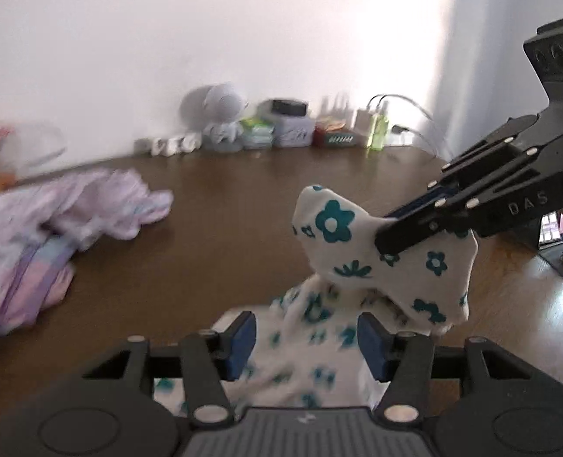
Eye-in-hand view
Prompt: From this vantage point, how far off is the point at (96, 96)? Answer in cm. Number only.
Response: 50.2

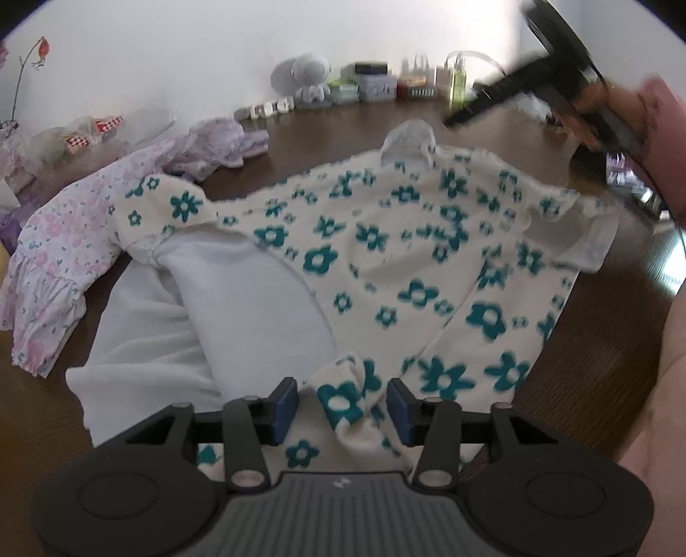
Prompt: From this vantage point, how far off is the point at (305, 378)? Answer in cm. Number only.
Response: 18.2

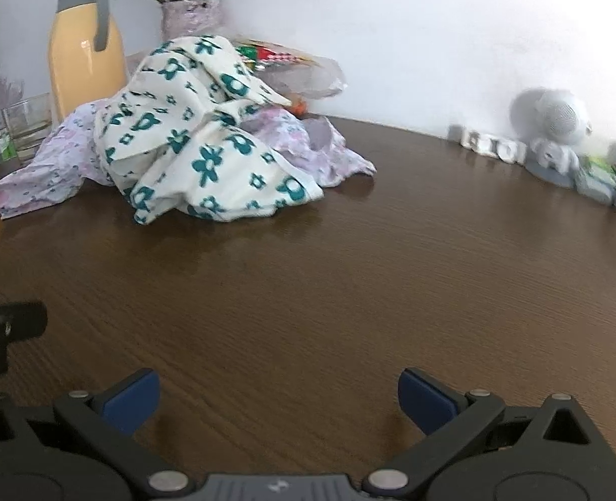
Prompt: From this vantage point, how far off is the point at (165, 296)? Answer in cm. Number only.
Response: 21.6

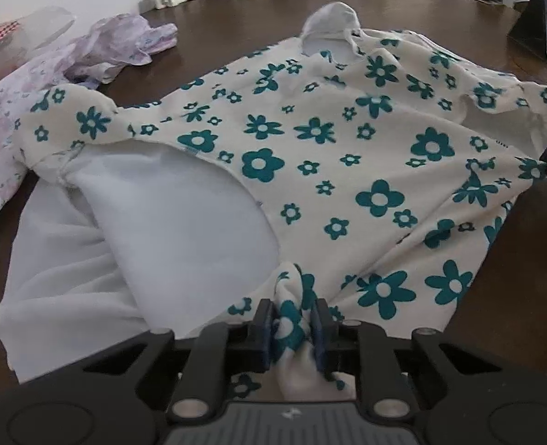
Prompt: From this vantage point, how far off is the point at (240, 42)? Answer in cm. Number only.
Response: 40.3

